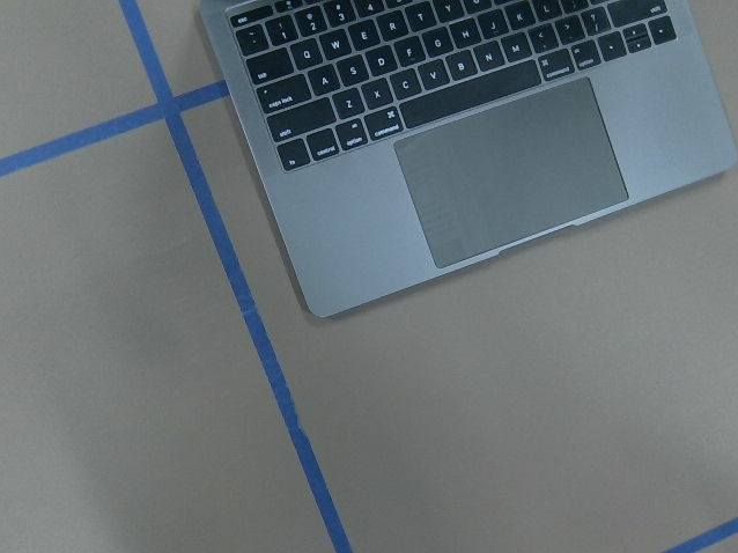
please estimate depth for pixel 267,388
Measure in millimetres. 337 mm
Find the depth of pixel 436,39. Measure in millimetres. 340 mm
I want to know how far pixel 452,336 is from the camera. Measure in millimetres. 348 mm
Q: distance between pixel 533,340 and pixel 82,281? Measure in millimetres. 287 mm
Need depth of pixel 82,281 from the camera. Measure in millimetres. 328 mm
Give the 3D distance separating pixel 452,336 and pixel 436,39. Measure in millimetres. 189 mm
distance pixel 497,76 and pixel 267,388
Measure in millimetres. 246 mm
